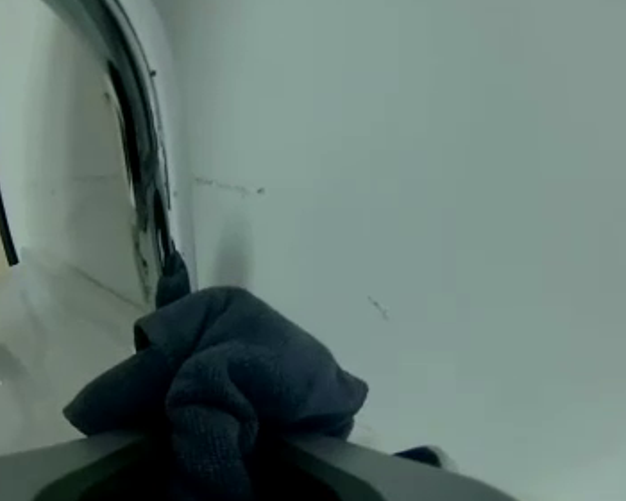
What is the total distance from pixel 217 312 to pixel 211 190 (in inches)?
4.32

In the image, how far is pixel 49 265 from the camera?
303 millimetres

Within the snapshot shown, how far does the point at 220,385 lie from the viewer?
0.240 ft

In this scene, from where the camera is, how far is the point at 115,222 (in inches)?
9.30

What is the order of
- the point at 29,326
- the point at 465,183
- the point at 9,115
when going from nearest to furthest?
the point at 465,183
the point at 29,326
the point at 9,115

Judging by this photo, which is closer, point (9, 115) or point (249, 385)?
point (249, 385)

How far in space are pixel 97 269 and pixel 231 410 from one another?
1.055ft

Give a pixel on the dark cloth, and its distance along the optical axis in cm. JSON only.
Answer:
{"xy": [224, 382], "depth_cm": 7.4}

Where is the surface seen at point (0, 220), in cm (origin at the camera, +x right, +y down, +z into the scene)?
(-78.6, -11.2, 39.9)

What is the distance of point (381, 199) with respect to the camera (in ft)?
0.448

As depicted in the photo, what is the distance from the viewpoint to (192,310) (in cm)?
9.1

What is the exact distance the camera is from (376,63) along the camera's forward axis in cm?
12.3

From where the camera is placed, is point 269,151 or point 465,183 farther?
point 269,151

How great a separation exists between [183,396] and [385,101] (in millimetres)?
149

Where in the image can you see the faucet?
(126, 84)

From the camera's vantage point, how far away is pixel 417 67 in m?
0.117

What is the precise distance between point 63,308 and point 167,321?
30.3 centimetres

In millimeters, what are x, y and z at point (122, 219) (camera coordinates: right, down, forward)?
(-190, -38, 229)

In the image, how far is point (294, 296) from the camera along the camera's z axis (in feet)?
0.544
